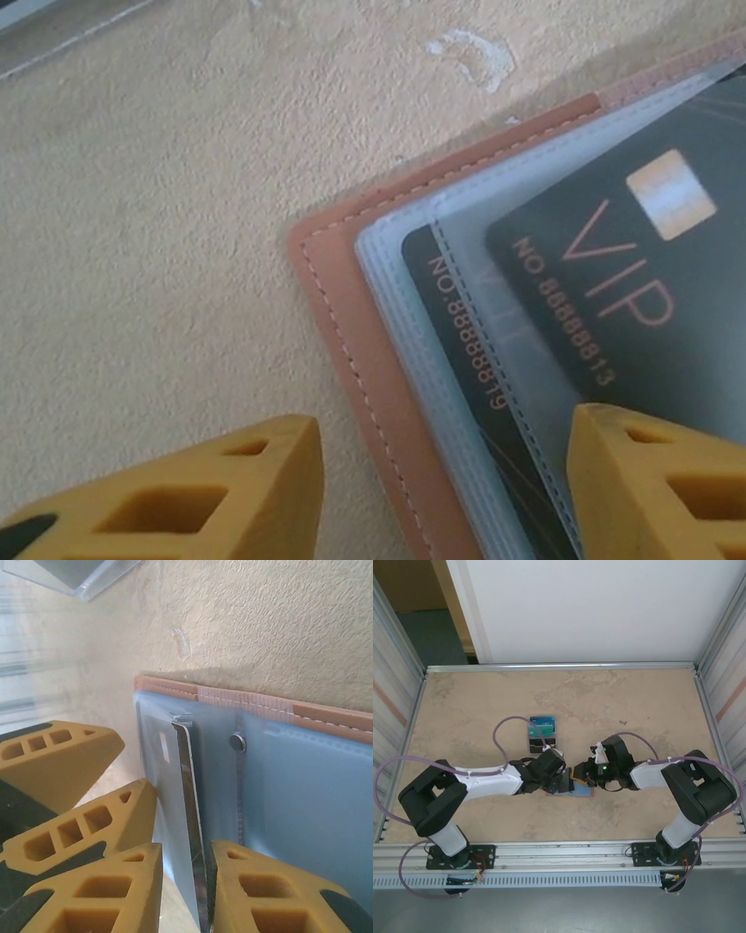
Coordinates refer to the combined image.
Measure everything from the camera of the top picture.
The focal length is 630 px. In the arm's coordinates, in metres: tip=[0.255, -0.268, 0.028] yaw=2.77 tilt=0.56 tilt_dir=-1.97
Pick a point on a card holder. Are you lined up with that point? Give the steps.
Card holder: at (343, 337)
Going straight down, the gripper lands at: (442, 423)
Gap right in the image ≈ -0.017 m
Gap up in the image ≈ 0.013 m
Image right, in the arm's axes = (cos(yaw), sin(yaw)) = (cos(2.77), sin(2.77)) = (-0.932, 0.363)
Image up, in the arm's axes = (-sin(yaw), cos(yaw)) = (-0.363, -0.932)
Move = gap right * image right + gap up * image up = -0.017 * (-0.932, 0.363) + 0.013 * (-0.363, -0.932) = (0.011, -0.018) m
Goal = tip + move = (0.255, -0.268) + (0.011, -0.018) = (0.266, -0.286) m
Length of the move = sqrt(0.011^2 + (-0.018)^2) = 0.021 m
Lined up (within 0.02 m)? 0.021 >= 0.02, so no
